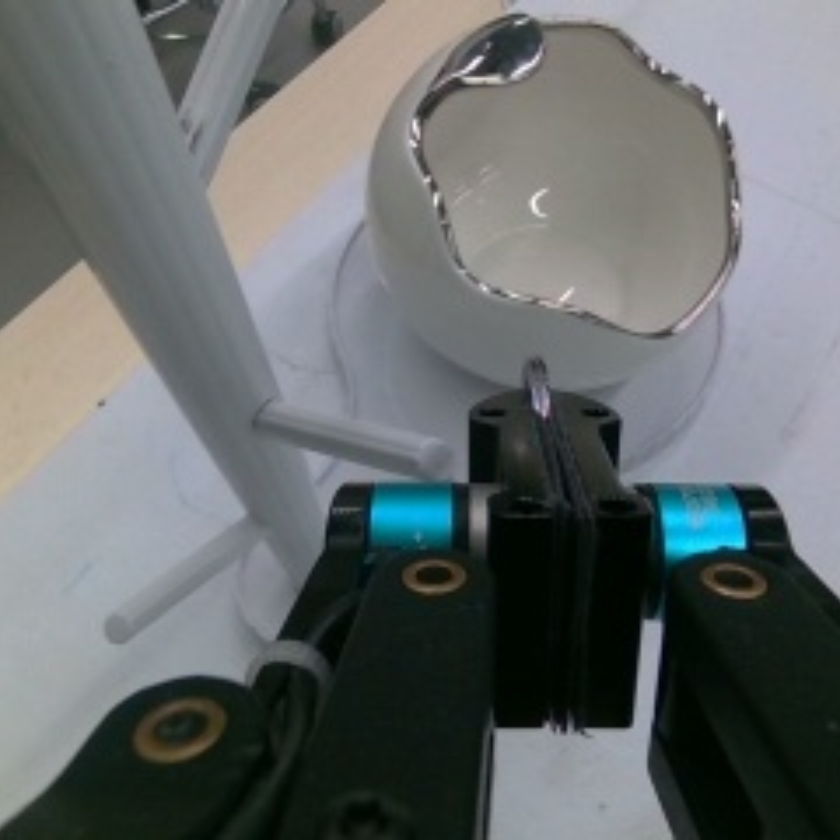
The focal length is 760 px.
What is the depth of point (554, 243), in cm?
31.9
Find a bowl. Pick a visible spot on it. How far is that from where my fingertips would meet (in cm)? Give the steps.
Where the fingertips would meet: pixel (526, 470), depth ≈ 11.4 cm
Bowl: pixel (551, 201), depth ≈ 31.1 cm
Ahead = object depth − fingertip depth = 31.1 − 11.4 = 19.7 cm
Right of the fingertips ≈ 2.7 cm
Down from the fingertips ≈ -9.7 cm
Distance = √(ahead² + right² + down²) = √(19.7² + 2.7² + (-9.7)²) = 22.1 cm
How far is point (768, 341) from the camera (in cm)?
33.5
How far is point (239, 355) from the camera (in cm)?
13.6
